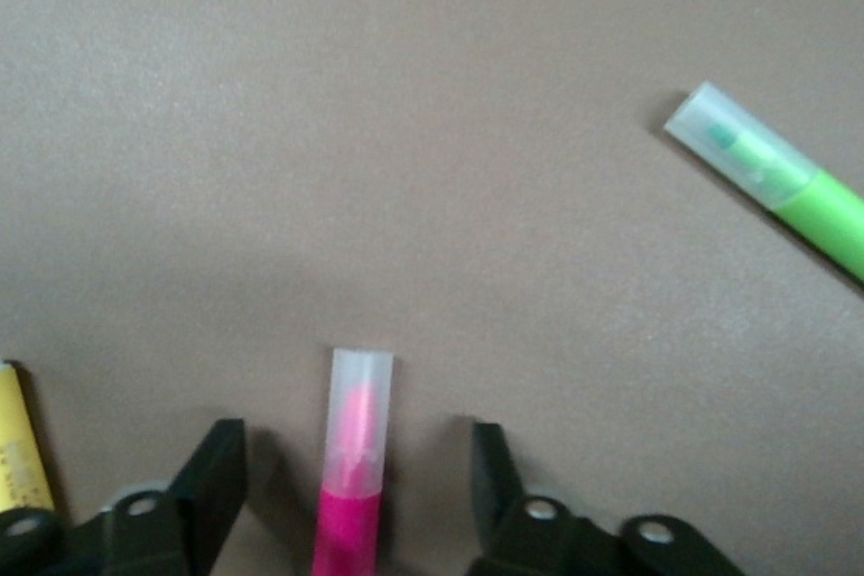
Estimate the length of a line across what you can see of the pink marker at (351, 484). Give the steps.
Actual span ≈ 1.5 cm
Edges: (321, 481), (381, 487)
Apparent span = √((381 − 321)² + (487 − 481)²) = 60 px
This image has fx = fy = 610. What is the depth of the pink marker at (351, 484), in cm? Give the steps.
Depth = focal length × actual span / apparent span = 610 × 1.5 / 60 = 15.2 cm
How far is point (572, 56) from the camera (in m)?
0.167
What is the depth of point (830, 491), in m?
0.152
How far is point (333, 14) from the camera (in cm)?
17.2
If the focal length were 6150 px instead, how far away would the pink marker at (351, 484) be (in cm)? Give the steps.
Depth = focal length × actual span / apparent span = 6150 × 1.5 / 60 = 153.8 cm
